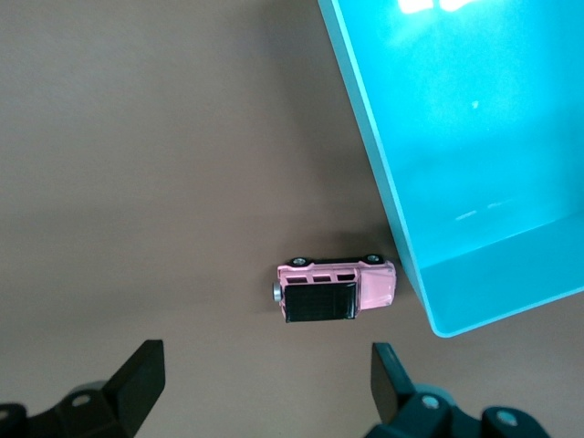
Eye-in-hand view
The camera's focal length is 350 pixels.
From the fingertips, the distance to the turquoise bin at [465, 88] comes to 305 millimeters.
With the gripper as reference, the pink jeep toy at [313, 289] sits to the right.
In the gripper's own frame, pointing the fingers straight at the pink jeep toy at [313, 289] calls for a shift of 31 millimeters to the right and 29 millimeters down.
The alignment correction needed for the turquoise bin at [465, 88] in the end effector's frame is 176 millimeters to the right and 164 millimeters up.
